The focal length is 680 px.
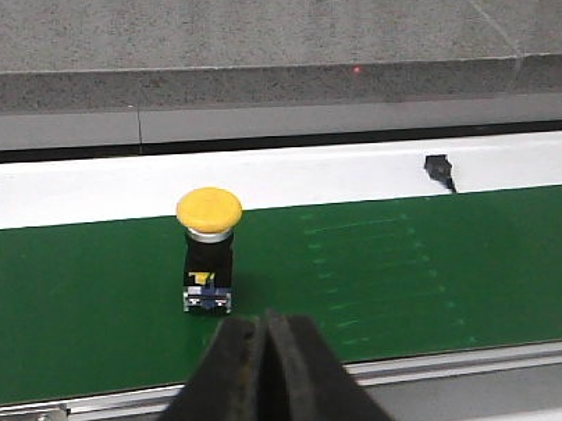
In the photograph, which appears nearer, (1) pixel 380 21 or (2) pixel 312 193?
(2) pixel 312 193

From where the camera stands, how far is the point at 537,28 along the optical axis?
0.726 meters

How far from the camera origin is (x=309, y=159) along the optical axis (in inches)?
27.02

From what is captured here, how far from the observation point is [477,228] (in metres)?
0.502

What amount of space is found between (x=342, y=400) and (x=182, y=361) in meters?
0.320

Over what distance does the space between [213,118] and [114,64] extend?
0.356 feet

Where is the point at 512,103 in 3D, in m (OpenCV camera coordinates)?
(0.241, -0.112, 0.721)

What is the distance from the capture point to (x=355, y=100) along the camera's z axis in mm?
680

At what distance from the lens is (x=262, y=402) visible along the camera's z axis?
112 millimetres

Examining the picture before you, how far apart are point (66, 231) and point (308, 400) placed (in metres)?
0.417

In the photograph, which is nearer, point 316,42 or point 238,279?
point 238,279

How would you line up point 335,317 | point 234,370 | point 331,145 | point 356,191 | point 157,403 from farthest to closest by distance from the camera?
1. point 331,145
2. point 356,191
3. point 335,317
4. point 157,403
5. point 234,370

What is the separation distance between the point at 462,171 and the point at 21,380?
0.465 meters

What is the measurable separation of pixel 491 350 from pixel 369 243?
111 mm

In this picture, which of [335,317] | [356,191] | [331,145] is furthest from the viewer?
[331,145]

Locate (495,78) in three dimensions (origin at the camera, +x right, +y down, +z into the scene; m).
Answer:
(0.215, -0.132, 0.691)

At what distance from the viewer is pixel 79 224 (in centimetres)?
48.1

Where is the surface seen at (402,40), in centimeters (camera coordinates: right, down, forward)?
(12.2, -17.0, 68.9)

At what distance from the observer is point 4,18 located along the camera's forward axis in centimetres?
67.6

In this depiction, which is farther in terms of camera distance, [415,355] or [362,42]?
[362,42]

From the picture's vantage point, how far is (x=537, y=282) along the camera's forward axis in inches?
18.14

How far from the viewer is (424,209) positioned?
0.516m

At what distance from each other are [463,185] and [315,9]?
25.2 centimetres
